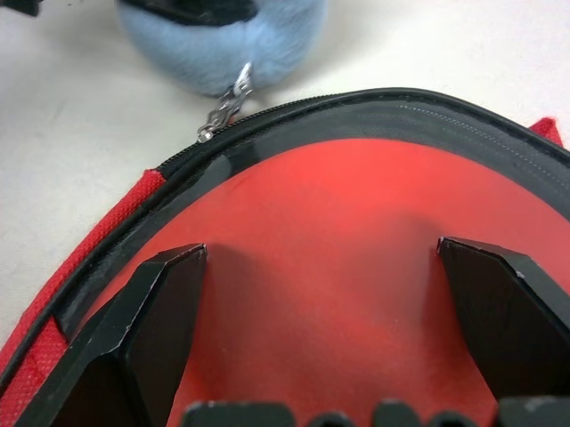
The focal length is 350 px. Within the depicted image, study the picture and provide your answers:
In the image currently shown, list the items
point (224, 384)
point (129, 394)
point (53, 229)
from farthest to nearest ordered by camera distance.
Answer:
point (53, 229) → point (224, 384) → point (129, 394)

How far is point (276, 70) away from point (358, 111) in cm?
3.6

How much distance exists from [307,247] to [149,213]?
49 millimetres

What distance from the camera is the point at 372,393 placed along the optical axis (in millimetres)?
86

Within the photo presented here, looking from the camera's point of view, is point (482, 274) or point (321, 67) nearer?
point (482, 274)

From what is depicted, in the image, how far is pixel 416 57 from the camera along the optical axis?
160 millimetres

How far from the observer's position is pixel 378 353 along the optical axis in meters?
0.090

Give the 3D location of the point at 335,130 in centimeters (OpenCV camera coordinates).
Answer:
(1.9, -2.9, 12.1)

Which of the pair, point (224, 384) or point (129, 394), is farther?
point (224, 384)

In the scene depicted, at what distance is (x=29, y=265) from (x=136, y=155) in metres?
0.053

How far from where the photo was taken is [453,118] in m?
0.125

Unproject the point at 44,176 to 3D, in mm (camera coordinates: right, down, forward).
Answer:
(-90, -14, 133)

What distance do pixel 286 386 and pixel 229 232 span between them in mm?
45

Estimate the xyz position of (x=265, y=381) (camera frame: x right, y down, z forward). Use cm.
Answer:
(-0.4, 4.2, 8.7)

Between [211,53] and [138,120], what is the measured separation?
4.2 centimetres

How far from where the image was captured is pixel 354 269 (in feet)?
0.328

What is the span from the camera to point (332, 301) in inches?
3.75

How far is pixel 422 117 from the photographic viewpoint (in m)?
0.124

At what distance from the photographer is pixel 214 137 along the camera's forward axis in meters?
0.115

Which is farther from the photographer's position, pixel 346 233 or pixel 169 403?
pixel 346 233

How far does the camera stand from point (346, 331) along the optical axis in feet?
0.301

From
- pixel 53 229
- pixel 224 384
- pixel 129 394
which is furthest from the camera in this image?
pixel 53 229

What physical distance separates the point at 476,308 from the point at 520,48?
0.146 m
